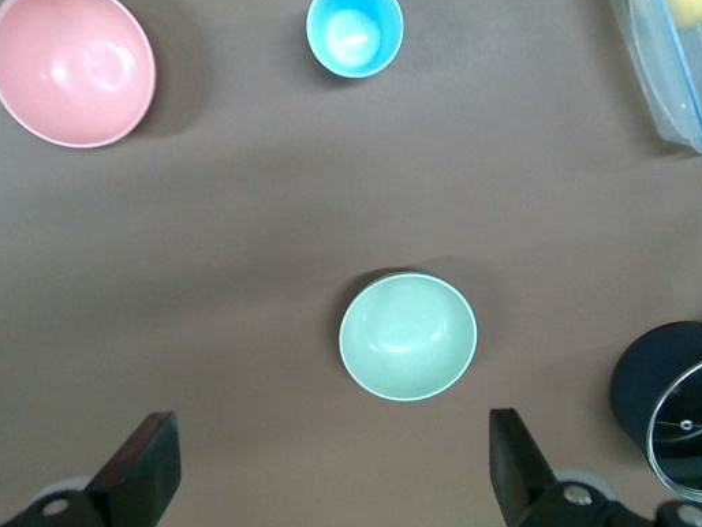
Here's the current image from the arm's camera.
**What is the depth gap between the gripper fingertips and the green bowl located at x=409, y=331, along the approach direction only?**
15.3 inches.

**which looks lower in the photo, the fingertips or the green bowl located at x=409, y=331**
The fingertips.

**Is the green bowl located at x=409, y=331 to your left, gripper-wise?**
Nope.

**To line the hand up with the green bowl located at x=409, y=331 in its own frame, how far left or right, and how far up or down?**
Right by 2.2 inches and down by 3.9 inches.

